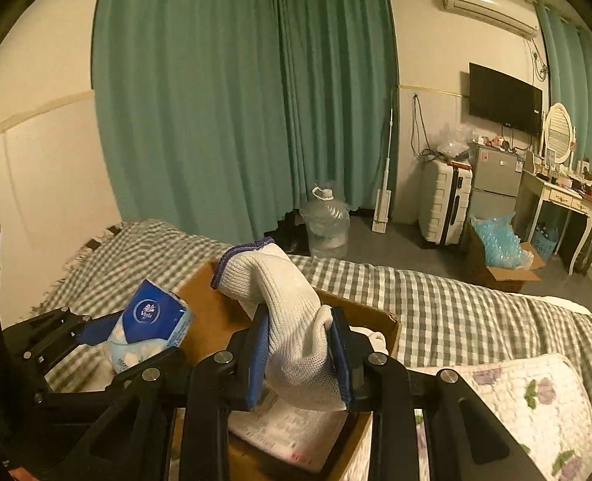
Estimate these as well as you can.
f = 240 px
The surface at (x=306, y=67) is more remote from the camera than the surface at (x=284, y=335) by 151.7 centimeters.
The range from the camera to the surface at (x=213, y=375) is 6.6 centimeters.
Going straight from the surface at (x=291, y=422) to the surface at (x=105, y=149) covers 84.1 centimeters.
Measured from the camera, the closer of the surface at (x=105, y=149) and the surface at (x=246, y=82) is the surface at (x=105, y=149).
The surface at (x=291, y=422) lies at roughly 16.8 centimeters from the camera.
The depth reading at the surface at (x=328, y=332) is 10.3 centimeters.
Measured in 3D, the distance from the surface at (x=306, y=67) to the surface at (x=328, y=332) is 210.3 centimeters.
